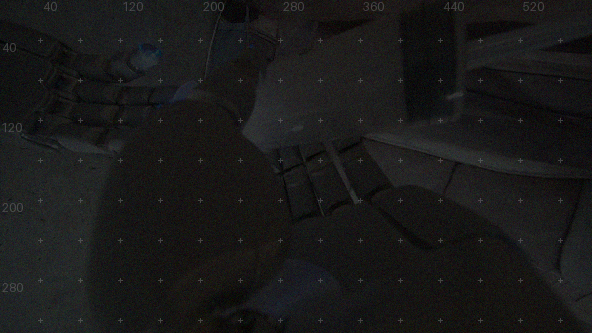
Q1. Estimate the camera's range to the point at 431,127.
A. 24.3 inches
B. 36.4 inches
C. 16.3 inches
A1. C. 16.3 inches

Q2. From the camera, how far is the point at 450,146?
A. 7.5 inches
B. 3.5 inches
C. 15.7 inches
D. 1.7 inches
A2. C. 15.7 inches

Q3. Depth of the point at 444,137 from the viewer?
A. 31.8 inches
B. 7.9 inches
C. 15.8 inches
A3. C. 15.8 inches

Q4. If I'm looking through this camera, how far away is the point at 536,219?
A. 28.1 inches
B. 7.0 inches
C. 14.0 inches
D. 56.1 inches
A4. C. 14.0 inches

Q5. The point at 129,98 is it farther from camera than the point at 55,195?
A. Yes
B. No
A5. B. No

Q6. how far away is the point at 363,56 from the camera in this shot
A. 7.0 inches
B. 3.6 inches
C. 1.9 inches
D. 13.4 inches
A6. B. 3.6 inches

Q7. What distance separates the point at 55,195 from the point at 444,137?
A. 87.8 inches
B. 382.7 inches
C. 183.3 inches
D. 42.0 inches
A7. D. 42.0 inches

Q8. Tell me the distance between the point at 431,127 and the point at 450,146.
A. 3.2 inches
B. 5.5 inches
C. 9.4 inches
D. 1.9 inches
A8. D. 1.9 inches

